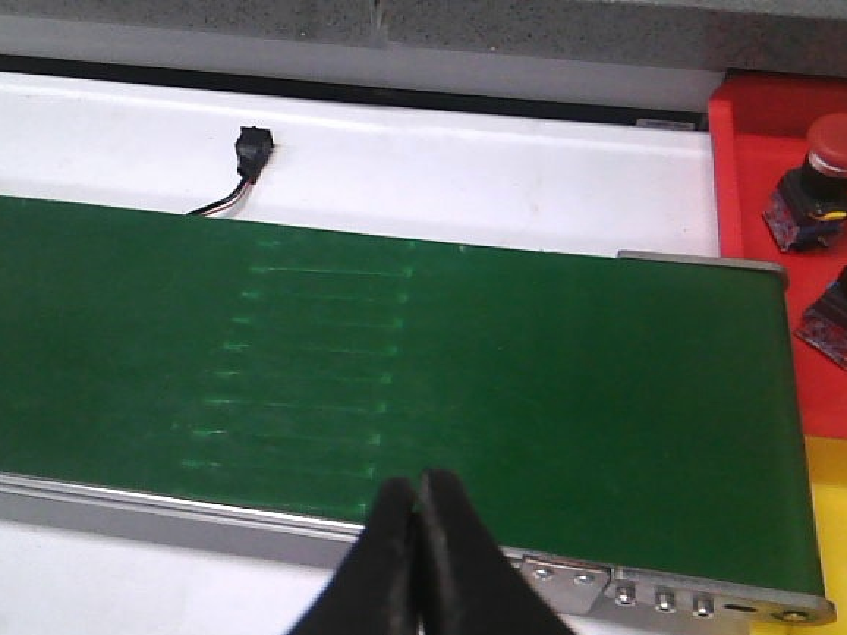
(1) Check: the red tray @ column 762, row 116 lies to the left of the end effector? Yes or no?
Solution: No
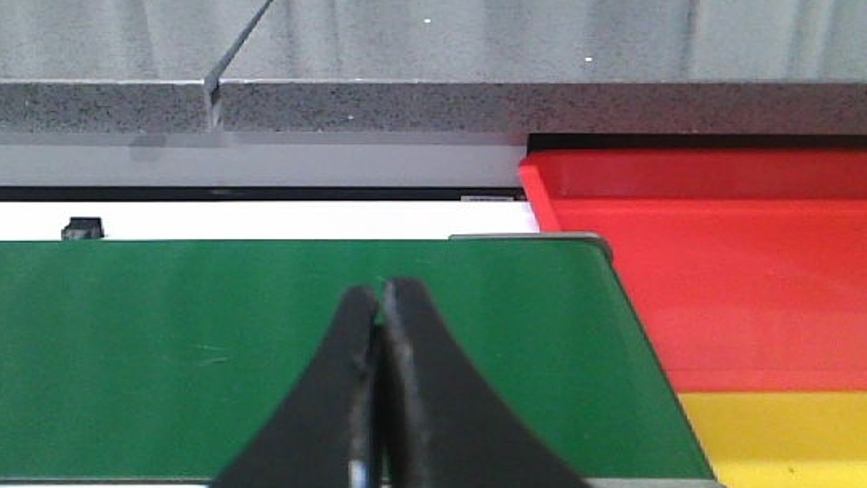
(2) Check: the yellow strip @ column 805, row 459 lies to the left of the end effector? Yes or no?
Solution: No
